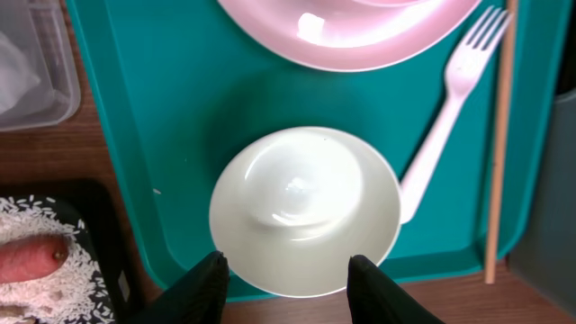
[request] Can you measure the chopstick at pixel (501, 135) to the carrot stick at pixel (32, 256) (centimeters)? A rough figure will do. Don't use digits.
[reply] Thirty-four centimetres
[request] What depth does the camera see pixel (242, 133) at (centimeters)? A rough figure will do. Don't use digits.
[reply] Twenty-one centimetres
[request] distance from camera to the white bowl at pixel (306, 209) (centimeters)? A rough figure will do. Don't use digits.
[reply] Twenty-two centimetres
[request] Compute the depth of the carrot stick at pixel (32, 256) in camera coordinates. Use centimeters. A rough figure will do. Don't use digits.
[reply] Twenty centimetres
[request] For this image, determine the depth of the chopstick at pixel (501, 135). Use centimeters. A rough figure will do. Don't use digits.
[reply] Twenty centimetres
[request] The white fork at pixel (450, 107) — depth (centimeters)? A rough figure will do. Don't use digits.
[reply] Twenty centimetres
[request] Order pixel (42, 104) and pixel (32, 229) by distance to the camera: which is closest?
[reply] Pixel (42, 104)
